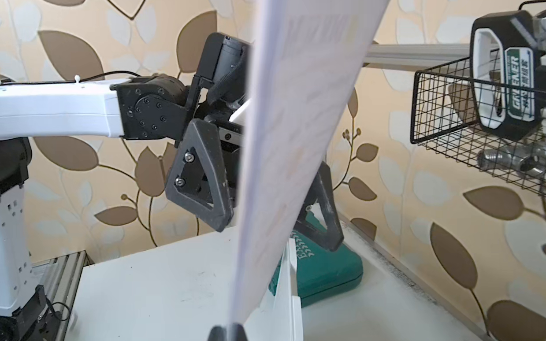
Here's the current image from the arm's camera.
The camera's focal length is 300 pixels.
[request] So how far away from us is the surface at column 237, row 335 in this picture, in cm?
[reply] 8.5 centimetres.
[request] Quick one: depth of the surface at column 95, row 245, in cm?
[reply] 78.0 centimetres.
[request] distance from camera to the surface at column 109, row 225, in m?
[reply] 0.777 metres.
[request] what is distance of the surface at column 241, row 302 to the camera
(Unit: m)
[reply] 0.096 metres.
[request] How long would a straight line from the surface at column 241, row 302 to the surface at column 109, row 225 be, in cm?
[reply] 82.7 centimetres.
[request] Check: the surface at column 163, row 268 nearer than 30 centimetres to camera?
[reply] No.
